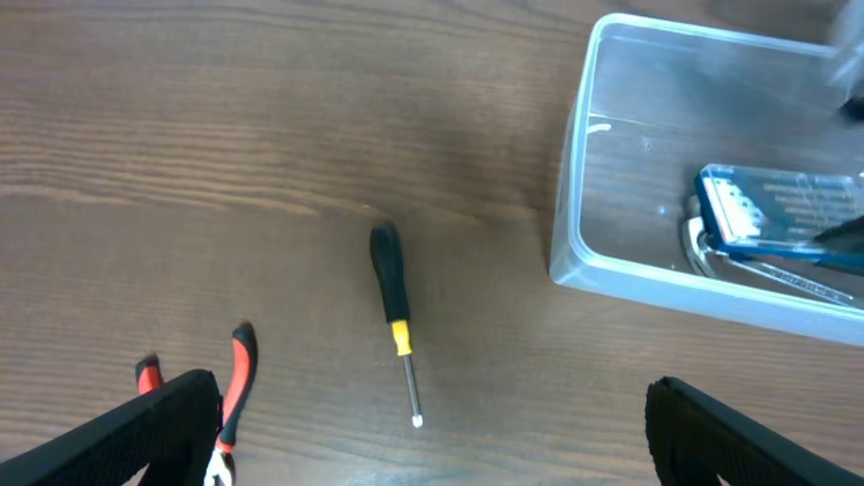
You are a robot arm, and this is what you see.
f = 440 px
From the fingertips, the distance to the container located at (x=699, y=96) comes to fifteen inches.
The screwdriver located at (x=385, y=249) is located ten inches from the end effector's fingertips.
Horizontally, the pliers located at (x=149, y=373) is offset from the gripper to the left.
For the fingertips to be even with the pliers located at (x=149, y=373), the arm must advance seven inches.
